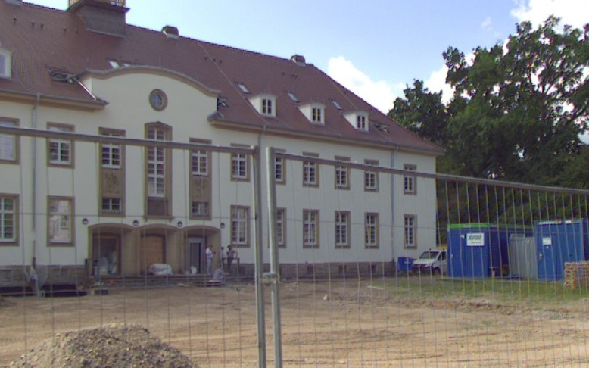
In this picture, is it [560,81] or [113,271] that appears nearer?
[113,271]

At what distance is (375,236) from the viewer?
5484 cm

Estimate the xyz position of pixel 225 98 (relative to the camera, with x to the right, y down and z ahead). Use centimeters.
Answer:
(-442, -525, 4898)

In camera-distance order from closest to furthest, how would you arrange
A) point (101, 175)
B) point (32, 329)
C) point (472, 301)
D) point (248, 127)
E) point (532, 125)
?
point (32, 329), point (472, 301), point (101, 175), point (248, 127), point (532, 125)

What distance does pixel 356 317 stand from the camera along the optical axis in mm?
23188

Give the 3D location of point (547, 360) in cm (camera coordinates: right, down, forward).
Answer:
(473, 317, 1392)

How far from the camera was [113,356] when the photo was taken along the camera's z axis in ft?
22.5

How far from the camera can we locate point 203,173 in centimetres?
4515

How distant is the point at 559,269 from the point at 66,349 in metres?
32.1

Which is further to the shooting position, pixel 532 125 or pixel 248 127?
pixel 532 125

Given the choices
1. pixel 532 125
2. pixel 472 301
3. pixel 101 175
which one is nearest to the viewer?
pixel 472 301

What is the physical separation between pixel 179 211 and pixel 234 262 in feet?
15.9

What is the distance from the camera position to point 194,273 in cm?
4278

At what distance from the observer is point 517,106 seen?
71.1 meters

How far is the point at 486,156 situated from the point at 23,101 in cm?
5302

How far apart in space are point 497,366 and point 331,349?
12.6ft

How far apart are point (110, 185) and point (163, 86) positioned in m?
6.61

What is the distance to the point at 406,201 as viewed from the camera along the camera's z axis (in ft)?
187

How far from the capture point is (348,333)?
18.8 metres

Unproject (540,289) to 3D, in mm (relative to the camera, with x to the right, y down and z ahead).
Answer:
(9840, 4106, 30070)

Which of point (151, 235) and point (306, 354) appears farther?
point (151, 235)

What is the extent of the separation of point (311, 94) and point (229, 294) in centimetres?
2471

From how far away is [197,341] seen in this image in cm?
1713
